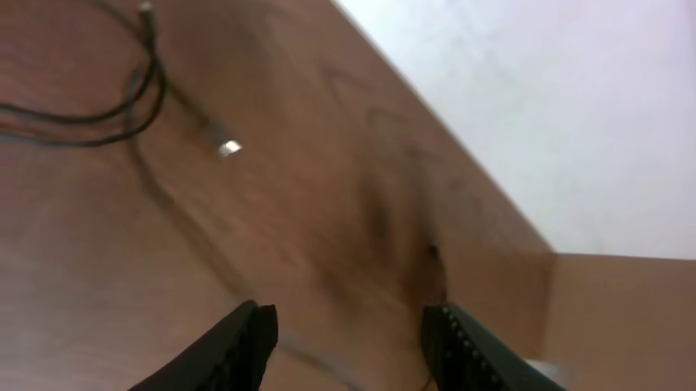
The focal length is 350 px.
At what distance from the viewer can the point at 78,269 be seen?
0.955ft

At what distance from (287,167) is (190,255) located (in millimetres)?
149

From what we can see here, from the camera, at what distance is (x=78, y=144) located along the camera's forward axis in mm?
294

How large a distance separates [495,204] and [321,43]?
1.725 ft

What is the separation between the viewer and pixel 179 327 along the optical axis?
34.2 centimetres

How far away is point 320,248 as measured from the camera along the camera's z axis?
1.506 feet

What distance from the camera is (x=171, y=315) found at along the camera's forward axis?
337 mm

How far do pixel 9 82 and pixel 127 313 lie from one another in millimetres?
207

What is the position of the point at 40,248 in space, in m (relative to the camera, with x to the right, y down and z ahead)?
(-0.245, 0.041, 0.276)

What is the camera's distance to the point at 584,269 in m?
0.941

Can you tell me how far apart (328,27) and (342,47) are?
0.031m

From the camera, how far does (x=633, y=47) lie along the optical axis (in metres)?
0.419

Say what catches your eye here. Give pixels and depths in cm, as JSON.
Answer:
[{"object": "white wall", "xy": [566, 109], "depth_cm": 53.4}, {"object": "small silver plug", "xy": [227, 147], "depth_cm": 38.1}]

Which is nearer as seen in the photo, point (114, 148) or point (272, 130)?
point (114, 148)

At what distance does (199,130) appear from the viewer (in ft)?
1.189

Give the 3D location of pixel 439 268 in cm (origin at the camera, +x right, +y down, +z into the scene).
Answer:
(16.0, 13.1, 63.4)

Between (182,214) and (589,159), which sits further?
(589,159)

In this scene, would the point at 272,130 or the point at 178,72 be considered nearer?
the point at 178,72
